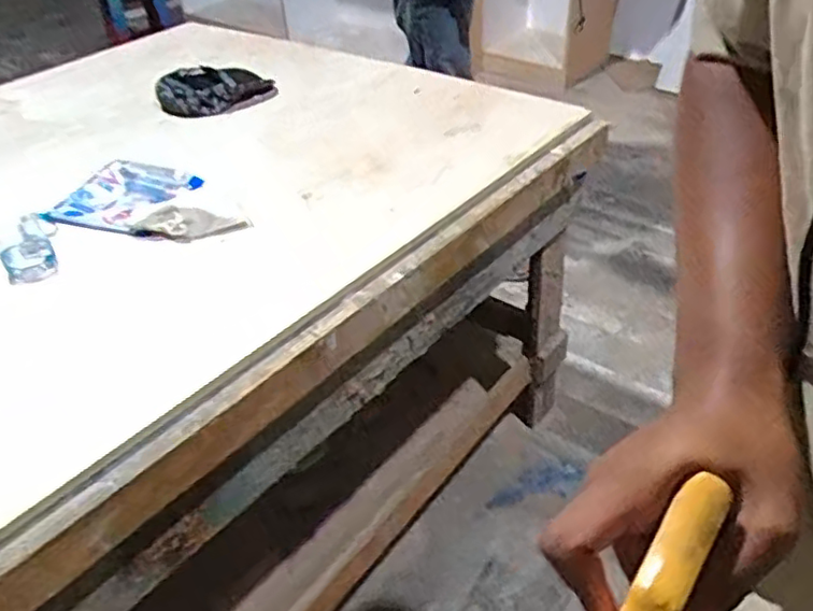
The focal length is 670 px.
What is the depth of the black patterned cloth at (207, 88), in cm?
136.5
